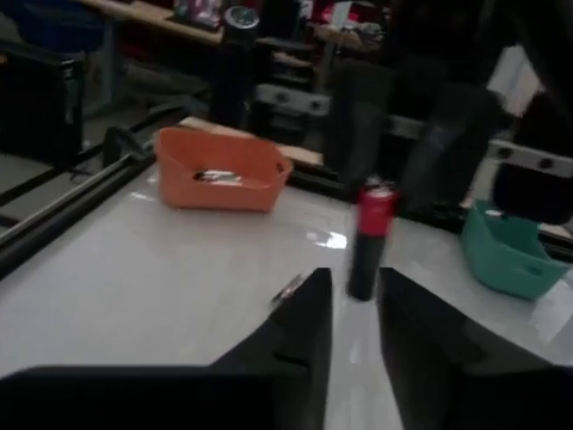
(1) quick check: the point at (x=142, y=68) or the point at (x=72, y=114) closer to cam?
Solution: the point at (x=72, y=114)
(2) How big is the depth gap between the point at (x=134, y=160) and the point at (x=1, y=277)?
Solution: about 18.6 centimetres
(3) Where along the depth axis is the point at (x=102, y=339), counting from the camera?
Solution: about 27.6 centimetres
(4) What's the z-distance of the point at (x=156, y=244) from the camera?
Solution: about 38.4 centimetres
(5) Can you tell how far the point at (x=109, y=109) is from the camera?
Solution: about 303.2 centimetres
